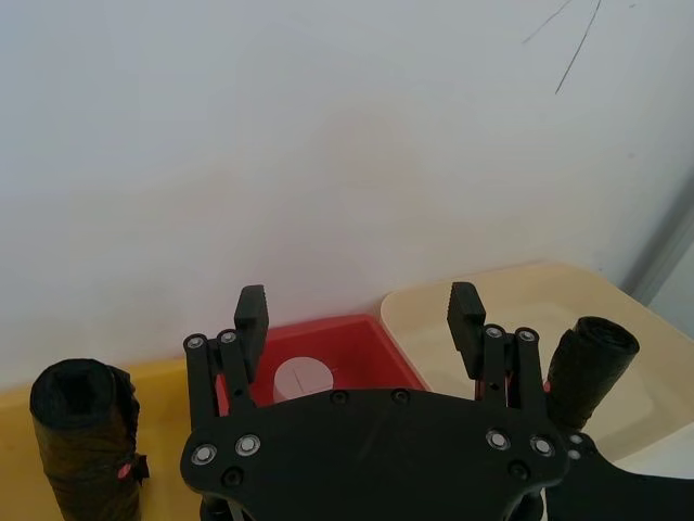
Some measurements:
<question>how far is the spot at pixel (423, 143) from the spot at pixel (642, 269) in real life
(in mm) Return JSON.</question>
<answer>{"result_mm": 710}</answer>
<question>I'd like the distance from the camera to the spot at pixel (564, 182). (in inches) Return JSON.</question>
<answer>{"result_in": 22.0}</answer>
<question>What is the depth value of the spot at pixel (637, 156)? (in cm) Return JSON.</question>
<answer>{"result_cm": 61.0}</answer>
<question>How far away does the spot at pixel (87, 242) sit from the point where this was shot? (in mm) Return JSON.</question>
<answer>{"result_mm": 296}</answer>
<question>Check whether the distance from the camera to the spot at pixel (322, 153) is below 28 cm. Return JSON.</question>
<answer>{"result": false}</answer>
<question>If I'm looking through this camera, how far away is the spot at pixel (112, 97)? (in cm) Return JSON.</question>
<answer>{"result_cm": 25.6}</answer>
